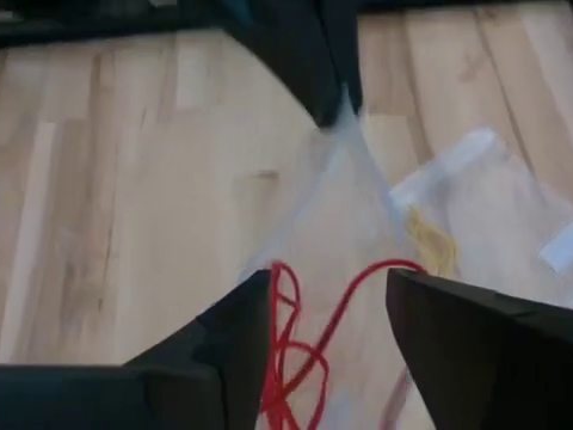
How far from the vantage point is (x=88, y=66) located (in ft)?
1.274

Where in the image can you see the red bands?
(291, 323)

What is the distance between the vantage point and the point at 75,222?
326 mm

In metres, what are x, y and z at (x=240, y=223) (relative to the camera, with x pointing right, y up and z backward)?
(-0.038, -0.008, -0.319)

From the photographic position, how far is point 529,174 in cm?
32.4

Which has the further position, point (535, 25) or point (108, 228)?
point (535, 25)

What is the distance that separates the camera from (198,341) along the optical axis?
0.067m

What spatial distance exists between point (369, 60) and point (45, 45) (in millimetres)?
331

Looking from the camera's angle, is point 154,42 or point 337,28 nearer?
point 337,28

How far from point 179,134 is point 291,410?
0.248 m

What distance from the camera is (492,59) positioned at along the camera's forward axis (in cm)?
37.1

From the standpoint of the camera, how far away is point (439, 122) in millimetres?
347

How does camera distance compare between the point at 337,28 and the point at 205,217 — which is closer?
the point at 337,28

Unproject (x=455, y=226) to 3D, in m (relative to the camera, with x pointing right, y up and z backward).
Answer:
(0.137, -0.009, -0.310)

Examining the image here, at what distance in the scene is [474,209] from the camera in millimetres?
315

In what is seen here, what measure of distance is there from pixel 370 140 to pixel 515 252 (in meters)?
0.149

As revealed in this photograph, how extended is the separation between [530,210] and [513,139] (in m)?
0.069

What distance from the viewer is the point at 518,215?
31.1 cm
